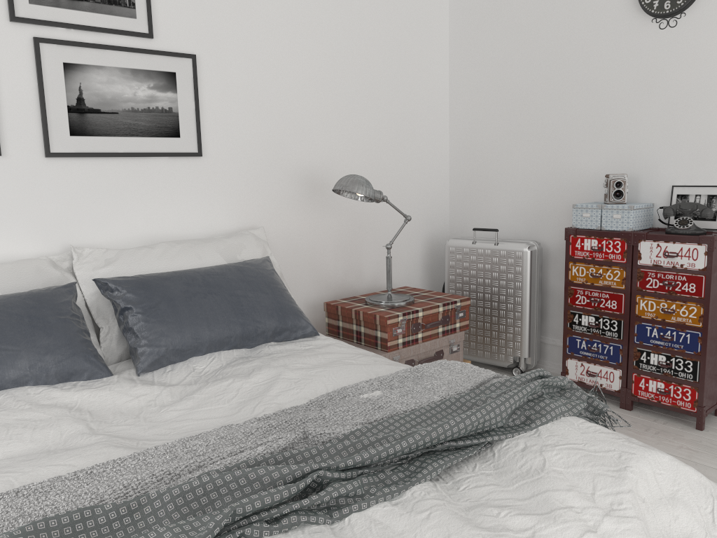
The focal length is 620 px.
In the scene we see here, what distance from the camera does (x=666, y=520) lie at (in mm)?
1504

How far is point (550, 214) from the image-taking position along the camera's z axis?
3766 mm

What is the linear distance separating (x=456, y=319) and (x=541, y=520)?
6.88ft

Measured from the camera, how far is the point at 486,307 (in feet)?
12.6

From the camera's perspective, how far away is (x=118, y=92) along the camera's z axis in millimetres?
2796

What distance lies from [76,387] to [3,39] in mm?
1460

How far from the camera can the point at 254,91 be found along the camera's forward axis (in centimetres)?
325

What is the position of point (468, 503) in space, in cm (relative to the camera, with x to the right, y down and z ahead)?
(26, 54, 144)

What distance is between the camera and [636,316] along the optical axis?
10.5 ft

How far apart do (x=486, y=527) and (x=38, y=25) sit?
255 cm

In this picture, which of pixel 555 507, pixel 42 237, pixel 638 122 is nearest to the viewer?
pixel 555 507

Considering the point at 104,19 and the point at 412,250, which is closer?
the point at 104,19

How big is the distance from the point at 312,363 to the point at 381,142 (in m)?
1.96

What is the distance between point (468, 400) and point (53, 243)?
6.28 ft

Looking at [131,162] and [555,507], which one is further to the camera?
[131,162]

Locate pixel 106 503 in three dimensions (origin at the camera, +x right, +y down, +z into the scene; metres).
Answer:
(-0.56, 0.52, 1.37)

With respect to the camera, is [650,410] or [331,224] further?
[331,224]

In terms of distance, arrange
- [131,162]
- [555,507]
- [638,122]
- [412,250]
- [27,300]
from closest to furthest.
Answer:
1. [555,507]
2. [27,300]
3. [131,162]
4. [638,122]
5. [412,250]

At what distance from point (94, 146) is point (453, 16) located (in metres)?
2.54

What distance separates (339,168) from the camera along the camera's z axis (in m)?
3.68

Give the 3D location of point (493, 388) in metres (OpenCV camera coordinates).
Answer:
(0.42, 0.37, 1.91)

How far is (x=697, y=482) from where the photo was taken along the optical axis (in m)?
1.63

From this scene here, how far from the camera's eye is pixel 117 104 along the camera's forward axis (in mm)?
2796
